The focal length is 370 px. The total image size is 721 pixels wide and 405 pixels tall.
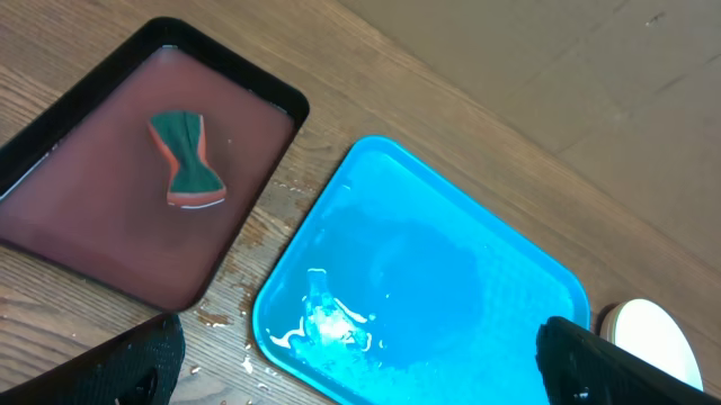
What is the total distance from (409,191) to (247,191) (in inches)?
8.08

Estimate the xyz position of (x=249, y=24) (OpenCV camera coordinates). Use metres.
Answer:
(-0.148, -0.237, 0.479)

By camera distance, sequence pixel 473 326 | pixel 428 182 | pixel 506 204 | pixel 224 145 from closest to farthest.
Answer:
pixel 224 145 < pixel 473 326 < pixel 428 182 < pixel 506 204

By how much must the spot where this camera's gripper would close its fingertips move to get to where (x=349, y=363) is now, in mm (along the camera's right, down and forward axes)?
(-11, 125, 266)

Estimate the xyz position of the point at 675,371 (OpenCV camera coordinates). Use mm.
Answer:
(465, 250, 538)

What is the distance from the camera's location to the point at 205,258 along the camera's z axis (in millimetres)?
340

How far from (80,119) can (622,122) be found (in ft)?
2.352

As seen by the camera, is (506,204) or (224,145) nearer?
(224,145)

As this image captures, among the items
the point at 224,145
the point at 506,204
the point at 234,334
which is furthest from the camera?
the point at 506,204

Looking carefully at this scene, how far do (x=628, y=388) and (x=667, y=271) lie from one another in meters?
0.805

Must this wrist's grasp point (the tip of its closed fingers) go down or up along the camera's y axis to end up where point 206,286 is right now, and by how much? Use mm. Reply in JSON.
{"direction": "down", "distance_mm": 41}

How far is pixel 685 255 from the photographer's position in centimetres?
72.2

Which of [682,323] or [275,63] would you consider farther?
[682,323]

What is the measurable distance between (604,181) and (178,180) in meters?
0.705

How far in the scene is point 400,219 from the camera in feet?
1.492

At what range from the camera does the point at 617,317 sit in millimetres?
514

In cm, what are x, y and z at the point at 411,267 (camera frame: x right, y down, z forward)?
(5.9, 7.5, 43.5)

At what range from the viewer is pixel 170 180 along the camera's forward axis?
13.26 inches

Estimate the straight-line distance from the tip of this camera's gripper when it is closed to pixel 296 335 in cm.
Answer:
27.8

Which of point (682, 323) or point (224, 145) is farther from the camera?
point (682, 323)

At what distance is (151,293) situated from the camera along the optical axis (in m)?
0.311

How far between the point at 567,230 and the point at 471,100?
0.265m

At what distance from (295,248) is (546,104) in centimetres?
47.7

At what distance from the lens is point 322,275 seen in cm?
38.5

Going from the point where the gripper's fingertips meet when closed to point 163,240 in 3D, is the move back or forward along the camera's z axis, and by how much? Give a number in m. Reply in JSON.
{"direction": "forward", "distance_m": 0.235}

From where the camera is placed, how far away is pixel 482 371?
42.1cm

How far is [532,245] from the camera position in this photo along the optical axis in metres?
0.518
